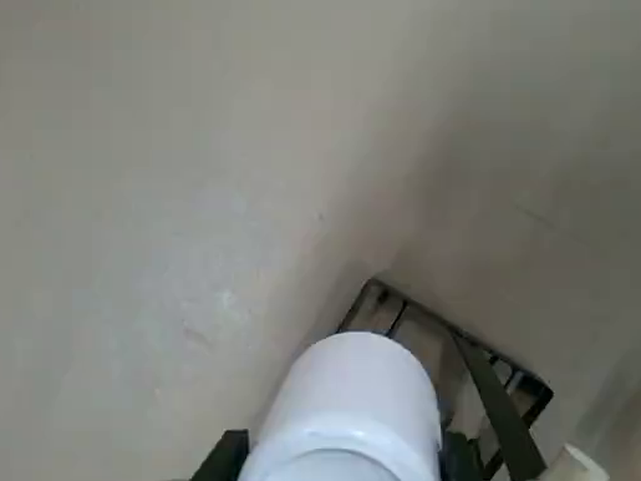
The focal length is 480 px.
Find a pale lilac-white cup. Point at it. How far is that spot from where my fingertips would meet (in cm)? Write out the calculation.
Where the fingertips would meet: at (347, 452), depth ≈ 15.6 cm
Pale lilac-white cup: at (345, 403), depth ≈ 13.7 cm
Forward = object depth - fingertip depth = 13.7 - 15.6 = -1.9 cm
Right of the fingertips ≈ 0.0 cm
Down from the fingertips ≈ -2.0 cm
Distance = √(forward² + right² + down²) = √((-1.9)² + 0.0² + (-2.0)²) = 2.8 cm
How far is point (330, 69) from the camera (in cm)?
27.5
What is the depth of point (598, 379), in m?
0.30
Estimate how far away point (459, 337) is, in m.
0.29
